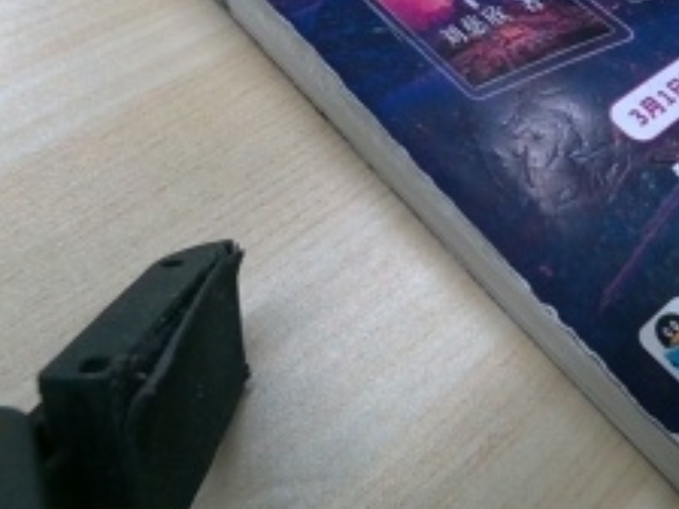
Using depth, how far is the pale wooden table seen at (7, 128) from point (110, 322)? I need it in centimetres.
7.5 cm
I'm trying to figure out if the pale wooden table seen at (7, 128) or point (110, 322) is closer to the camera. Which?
Point (110, 322)
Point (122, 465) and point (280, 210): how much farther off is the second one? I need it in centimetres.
5.8 cm
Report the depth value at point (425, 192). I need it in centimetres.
11.3 cm
